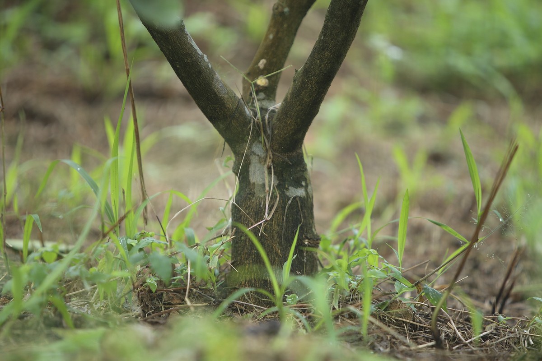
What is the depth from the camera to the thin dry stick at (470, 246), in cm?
350.0
